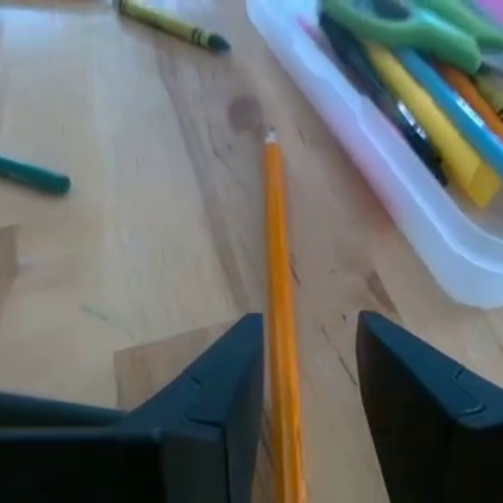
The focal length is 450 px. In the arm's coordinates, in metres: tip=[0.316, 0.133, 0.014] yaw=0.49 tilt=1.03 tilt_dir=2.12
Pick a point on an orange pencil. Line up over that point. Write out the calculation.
Orange pencil: pixel (275, 239)
Where the gripper would land: (312, 375)
Gap right in the picture ≈ -0.009 m
Gap up in the picture ≈ 0.048 m
Picture right, in the arm's axes = (cos(yaw), sin(yaw)) = (cos(0.49), sin(0.49)) = (0.882, 0.471)
Picture up, in the arm's axes = (-sin(yaw), cos(yaw)) = (-0.471, 0.882)
Move = gap right × picture right + gap up × picture up = -0.009 × (0.882, 0.471) + 0.048 × (-0.471, 0.882) = (-0.031, 0.038) m
Target = tip + move = (0.316, 0.133) + (-0.031, 0.038) = (0.285, 0.171) m
Distance to move = √((-0.031)² + 0.038²) = 0.049 m
Lined up before the move (within 0.02 m)? 0.049 ≥ 0.02, so no
